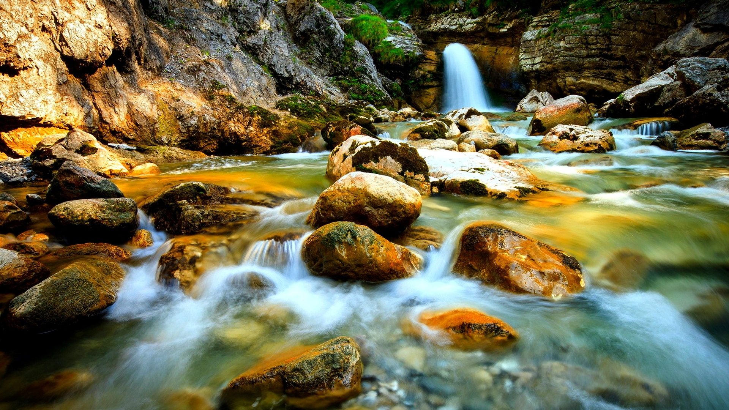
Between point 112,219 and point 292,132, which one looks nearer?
point 112,219

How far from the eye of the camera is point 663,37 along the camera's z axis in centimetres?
1652

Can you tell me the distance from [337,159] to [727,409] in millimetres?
5672

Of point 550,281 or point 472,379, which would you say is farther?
point 550,281

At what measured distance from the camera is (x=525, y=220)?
443 cm

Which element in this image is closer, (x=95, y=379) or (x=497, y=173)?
(x=95, y=379)

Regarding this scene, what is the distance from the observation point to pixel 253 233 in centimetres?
423

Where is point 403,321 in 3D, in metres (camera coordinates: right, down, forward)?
(0.33, 0.99, 2.84)

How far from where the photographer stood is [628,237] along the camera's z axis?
12.6 ft

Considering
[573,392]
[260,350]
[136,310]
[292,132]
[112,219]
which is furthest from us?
[292,132]

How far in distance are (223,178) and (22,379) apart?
15.4 feet

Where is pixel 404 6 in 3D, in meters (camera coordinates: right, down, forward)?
(3.18, -15.79, 26.56)

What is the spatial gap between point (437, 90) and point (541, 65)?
619cm

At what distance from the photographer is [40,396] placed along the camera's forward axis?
2.08 meters

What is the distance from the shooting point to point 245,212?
4742 mm

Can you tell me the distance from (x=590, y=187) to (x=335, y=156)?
15.8ft

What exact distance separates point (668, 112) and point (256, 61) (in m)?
15.1

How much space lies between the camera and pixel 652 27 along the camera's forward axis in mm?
16719

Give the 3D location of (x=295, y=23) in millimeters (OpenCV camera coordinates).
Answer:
(-3503, -9287, 17094)

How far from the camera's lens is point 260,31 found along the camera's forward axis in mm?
14375

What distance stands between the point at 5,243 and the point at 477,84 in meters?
23.6

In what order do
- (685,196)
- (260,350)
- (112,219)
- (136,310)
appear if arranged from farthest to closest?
(685,196) > (112,219) > (136,310) > (260,350)

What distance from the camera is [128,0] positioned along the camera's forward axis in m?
9.24
